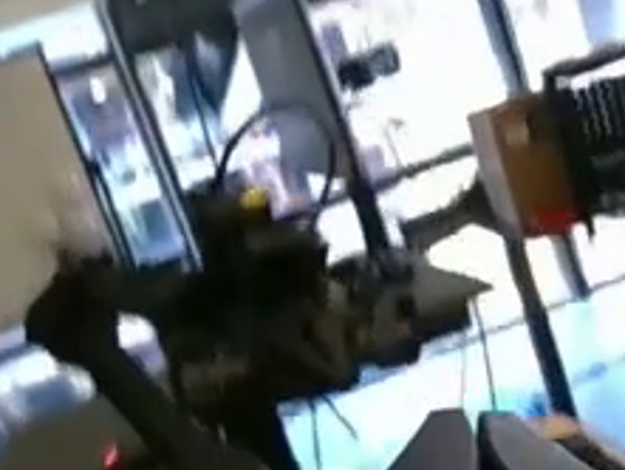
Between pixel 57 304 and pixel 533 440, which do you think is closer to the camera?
pixel 533 440

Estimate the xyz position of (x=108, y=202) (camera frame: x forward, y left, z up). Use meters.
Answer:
(3.477, 0.739, 0.114)

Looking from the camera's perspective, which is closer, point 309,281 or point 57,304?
point 309,281

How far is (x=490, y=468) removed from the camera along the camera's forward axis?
0.283ft

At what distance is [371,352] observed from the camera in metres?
0.675

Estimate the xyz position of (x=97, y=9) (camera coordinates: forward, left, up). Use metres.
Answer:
(3.716, 0.823, 0.867)

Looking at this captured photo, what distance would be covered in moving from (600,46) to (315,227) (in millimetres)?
2031

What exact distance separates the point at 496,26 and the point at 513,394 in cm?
173.4

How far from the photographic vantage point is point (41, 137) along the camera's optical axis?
3.375 metres

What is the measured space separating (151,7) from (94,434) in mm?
2634

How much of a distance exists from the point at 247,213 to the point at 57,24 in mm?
3256

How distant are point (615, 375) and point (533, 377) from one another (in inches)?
13.73

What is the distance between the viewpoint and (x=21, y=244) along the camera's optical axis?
335.5 cm

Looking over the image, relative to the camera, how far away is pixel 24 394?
3.349m

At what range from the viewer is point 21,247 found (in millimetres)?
3355

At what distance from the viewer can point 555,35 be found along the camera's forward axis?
415.7 cm

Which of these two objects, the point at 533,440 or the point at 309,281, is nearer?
the point at 533,440

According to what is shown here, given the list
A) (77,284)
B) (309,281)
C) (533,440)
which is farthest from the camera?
(77,284)

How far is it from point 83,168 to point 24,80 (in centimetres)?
36.0

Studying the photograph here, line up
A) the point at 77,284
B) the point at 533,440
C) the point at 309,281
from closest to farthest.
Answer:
the point at 533,440
the point at 309,281
the point at 77,284

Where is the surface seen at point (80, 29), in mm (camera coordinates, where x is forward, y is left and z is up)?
(3719, 889, 790)

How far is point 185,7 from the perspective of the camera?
149.33 inches

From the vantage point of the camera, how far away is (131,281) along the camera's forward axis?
0.838 m
